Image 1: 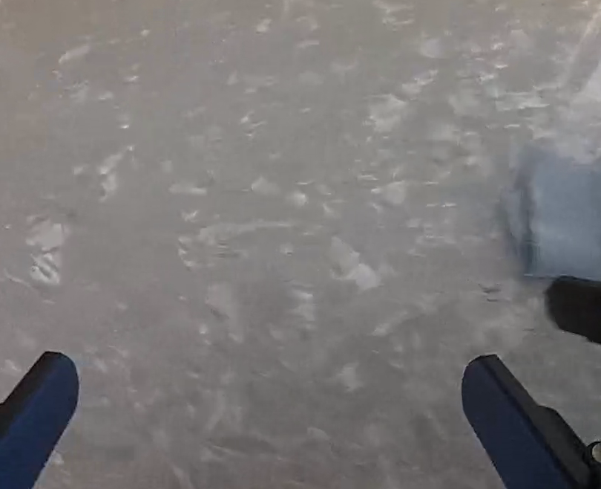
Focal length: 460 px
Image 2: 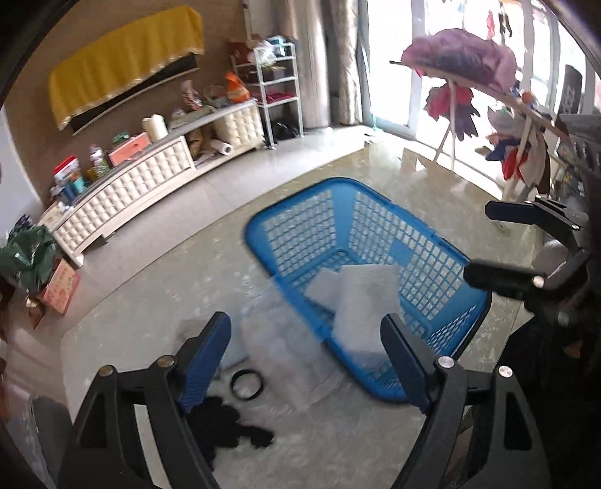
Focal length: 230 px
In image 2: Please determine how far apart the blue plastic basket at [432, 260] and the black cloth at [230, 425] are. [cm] My estimate is 31.4 cm.
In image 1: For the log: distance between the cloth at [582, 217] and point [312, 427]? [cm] My estimate is 18.9 cm.
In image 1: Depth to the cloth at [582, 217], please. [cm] Looks like 22.5 cm.
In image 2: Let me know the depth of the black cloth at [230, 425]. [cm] Roughly 21.0 cm from the viewpoint.
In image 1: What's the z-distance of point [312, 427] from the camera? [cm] Roughly 16.7 cm.
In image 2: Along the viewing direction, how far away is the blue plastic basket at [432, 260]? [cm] 23.9 cm, roughly.
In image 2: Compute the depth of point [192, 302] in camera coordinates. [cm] The depth is 35.3 cm.
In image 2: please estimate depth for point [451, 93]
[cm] Somewhere near 54.7 cm.
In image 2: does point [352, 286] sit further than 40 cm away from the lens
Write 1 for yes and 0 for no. 0
